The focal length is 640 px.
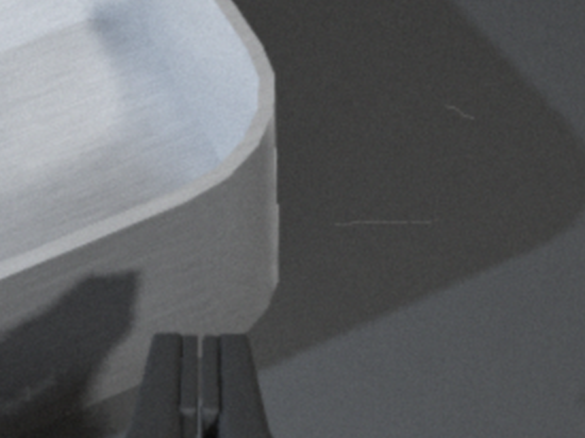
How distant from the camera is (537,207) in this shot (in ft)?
0.790

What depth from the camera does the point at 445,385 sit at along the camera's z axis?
0.205m

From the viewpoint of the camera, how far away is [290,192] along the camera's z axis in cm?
24.3

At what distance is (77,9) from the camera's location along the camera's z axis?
283 millimetres

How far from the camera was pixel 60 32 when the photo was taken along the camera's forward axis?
0.936ft

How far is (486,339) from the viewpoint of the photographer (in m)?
0.214

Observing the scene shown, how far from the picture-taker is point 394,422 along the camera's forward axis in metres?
0.199
